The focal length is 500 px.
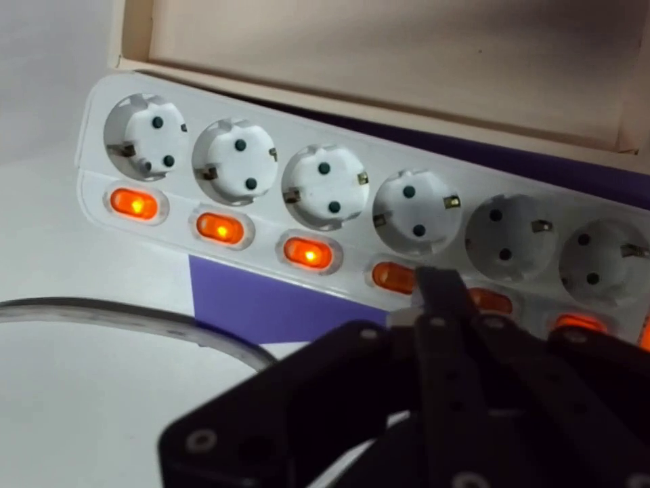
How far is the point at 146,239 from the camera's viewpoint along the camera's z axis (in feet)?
0.778

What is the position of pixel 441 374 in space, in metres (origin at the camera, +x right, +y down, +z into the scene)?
(0.023, 0.026, 0.097)

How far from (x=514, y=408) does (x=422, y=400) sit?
0.025 meters

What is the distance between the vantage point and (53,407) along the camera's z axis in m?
0.288

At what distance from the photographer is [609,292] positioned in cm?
22.2

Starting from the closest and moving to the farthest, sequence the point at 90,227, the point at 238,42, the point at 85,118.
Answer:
the point at 85,118
the point at 238,42
the point at 90,227

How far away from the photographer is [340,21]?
25.0 centimetres

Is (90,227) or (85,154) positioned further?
(90,227)

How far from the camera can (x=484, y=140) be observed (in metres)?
0.226

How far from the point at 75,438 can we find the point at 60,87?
7.64 inches

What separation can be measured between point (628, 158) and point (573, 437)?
7.37 inches

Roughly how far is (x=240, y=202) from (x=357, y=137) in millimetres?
61

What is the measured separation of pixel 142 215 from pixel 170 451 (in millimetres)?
168

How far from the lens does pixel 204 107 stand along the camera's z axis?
223 mm

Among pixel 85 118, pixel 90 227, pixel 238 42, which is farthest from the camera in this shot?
pixel 90 227

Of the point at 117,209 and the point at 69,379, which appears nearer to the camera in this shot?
the point at 117,209

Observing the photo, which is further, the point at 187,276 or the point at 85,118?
the point at 187,276

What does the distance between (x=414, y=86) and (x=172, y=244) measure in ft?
0.462

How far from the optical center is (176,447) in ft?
0.275

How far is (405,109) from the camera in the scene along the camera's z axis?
250 millimetres

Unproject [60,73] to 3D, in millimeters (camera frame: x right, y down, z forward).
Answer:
(-139, -90, 271)

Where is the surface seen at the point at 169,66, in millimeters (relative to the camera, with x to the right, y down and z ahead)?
(-79, -91, 258)

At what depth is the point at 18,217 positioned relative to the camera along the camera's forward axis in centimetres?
28.0
